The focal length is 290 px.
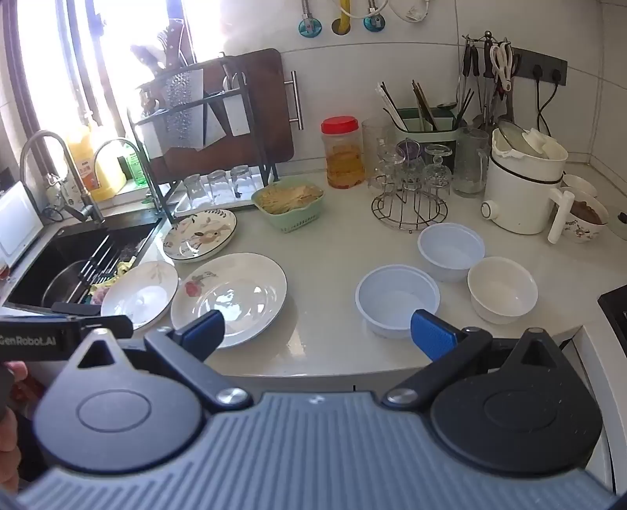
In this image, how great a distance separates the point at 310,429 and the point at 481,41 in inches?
31.18

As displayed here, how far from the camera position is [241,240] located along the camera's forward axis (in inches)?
23.83

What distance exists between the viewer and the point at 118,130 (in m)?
0.815

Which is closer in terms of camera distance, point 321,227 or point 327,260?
point 327,260

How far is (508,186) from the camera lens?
46.0cm

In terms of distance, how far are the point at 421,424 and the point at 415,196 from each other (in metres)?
0.644

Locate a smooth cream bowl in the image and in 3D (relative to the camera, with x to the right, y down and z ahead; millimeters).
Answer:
(502, 289), at (299, 75, 397)

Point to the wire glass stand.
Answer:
(410,212)

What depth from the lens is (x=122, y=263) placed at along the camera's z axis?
2.028 feet

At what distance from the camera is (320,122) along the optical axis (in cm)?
71.2

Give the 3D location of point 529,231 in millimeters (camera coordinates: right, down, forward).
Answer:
(432, -23, 479)

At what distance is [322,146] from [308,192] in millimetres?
263

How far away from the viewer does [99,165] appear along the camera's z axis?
30.13 inches

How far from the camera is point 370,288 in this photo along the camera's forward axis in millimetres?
419

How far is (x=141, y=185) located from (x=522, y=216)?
1.099 m

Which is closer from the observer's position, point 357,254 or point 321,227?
point 357,254

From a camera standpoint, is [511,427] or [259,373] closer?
[511,427]

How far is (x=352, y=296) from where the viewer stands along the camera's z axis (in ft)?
1.468

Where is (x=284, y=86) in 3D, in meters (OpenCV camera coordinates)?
(-0.080, -0.375, 0.624)
